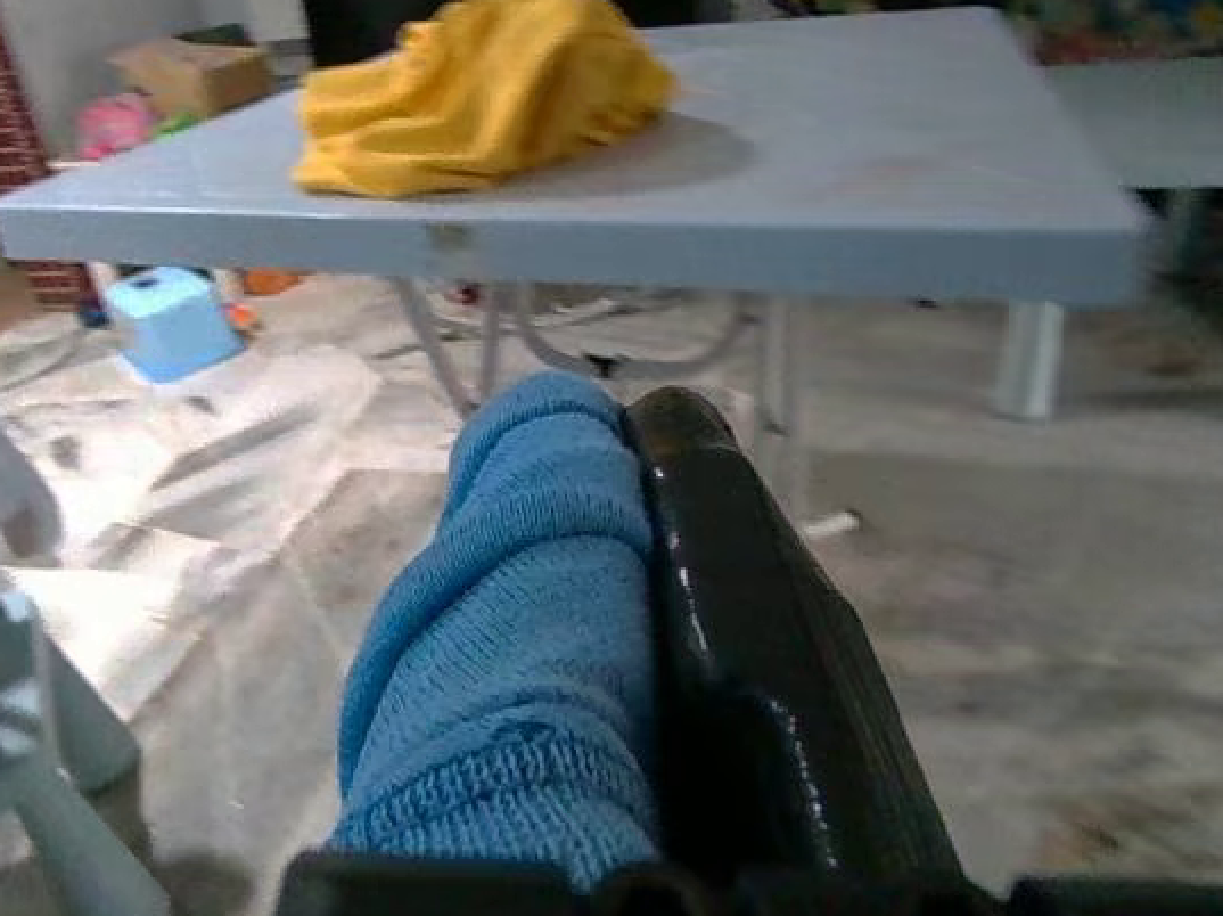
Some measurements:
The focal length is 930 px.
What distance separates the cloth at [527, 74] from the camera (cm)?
56.5 centimetres
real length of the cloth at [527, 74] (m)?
0.233 metres
